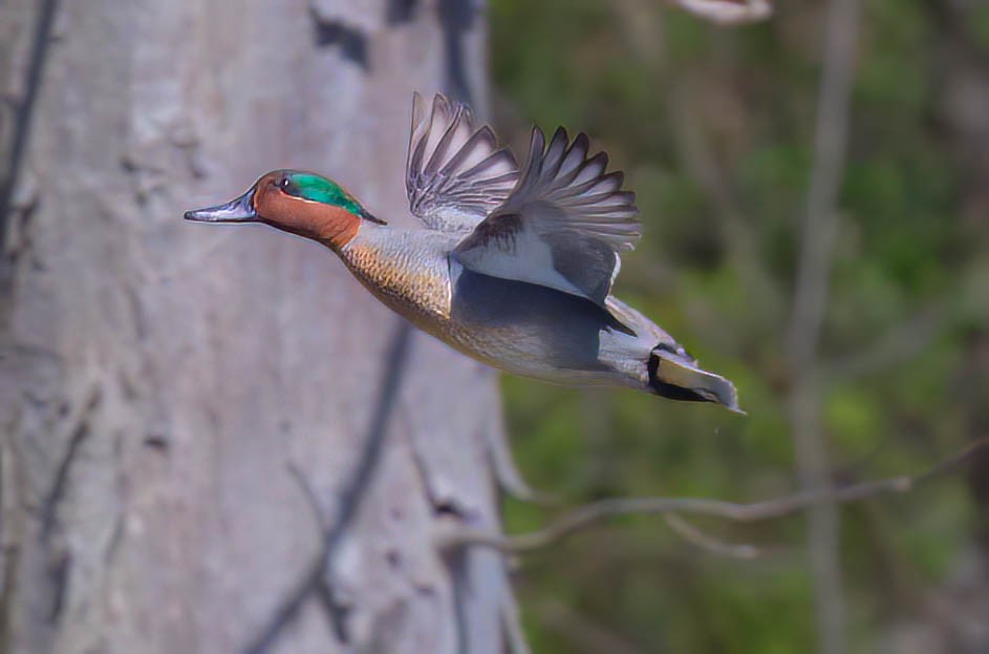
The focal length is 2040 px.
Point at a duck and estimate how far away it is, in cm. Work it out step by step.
Location: (495, 253)
Opposite edges: (269, 173), (734, 387)
Apparent size = √((734 - 269)² + (387 - 173)²) = 512 px
Physical size ≈ 30.0 cm
Depth = focal length · physical size / apparent size = 2040 · 30.0 / 512 = 119.5 cm
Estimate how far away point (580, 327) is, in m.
1.21
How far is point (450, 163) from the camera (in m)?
1.34
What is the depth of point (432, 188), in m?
1.34
